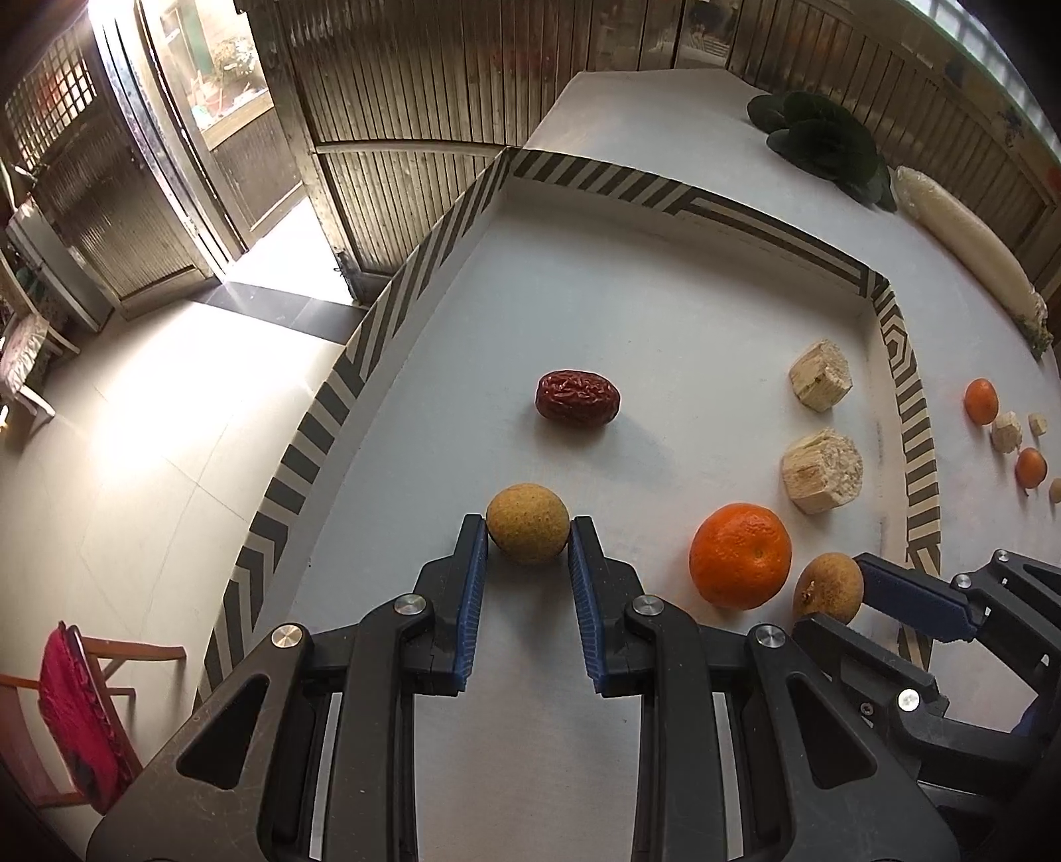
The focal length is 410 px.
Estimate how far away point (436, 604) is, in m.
0.082
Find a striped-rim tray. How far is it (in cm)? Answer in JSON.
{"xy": [424, 264], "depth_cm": 14.6}
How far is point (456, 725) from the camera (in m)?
0.103
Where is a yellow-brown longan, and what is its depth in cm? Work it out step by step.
Location: (528, 523)
Edges: (487, 523), (569, 523)
Apparent size = 569 - 487 = 82 px
True size ~ 2.4 cm
Depth = focal length * true size / apparent size = 410 * 2.4 / 82 = 12.0 cm
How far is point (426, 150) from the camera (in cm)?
65.9
